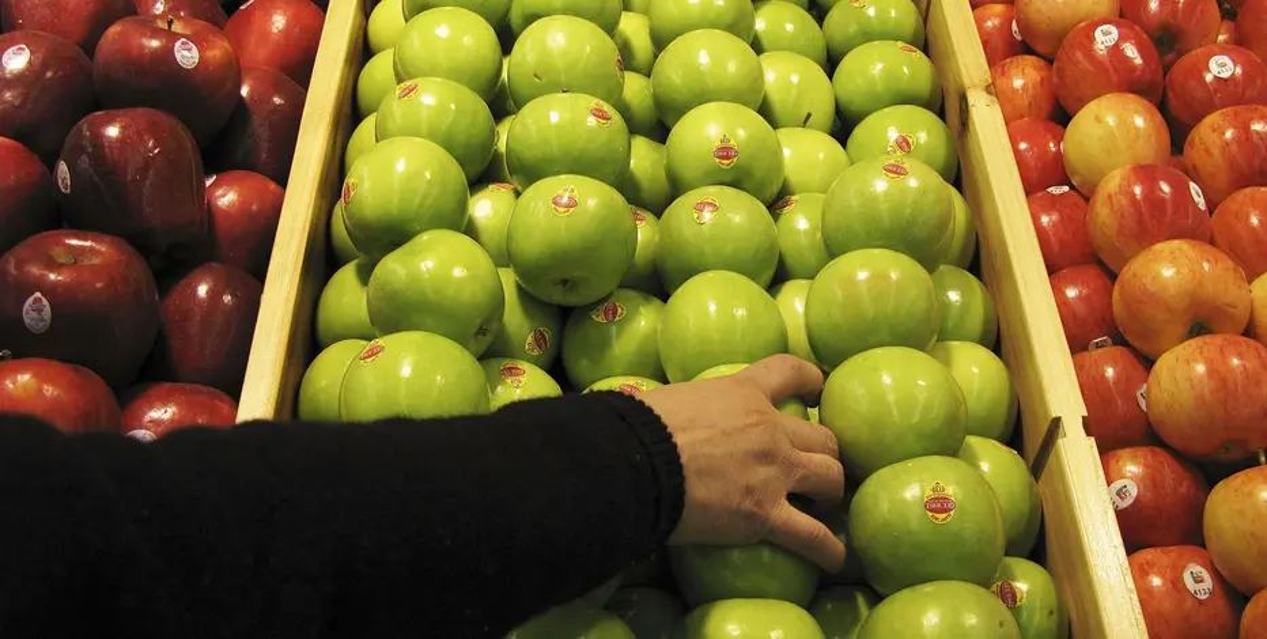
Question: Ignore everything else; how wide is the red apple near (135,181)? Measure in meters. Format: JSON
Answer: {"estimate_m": 0.074}

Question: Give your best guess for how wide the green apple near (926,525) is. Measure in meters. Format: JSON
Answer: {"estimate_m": 0.079}

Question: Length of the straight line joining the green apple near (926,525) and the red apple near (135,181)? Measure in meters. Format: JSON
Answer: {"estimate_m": 0.471}

